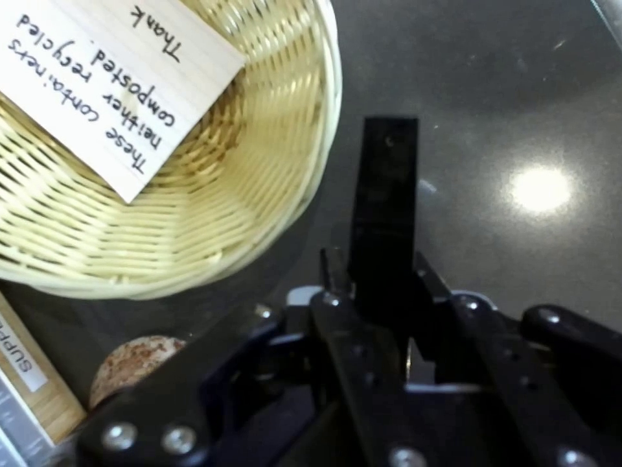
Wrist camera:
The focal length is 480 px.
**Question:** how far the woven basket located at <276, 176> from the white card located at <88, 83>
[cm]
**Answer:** Roughly 9.2cm.

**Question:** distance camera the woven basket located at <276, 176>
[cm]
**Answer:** Roughly 16.9cm.

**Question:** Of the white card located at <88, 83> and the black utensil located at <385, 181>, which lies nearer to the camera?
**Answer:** The black utensil.

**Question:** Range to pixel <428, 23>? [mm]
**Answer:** The depth is 201mm.

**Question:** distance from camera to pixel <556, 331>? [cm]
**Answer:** I'd estimate 11.7cm.

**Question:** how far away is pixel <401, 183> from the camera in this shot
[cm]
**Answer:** Pixel <401, 183> sits about 15.6cm away.

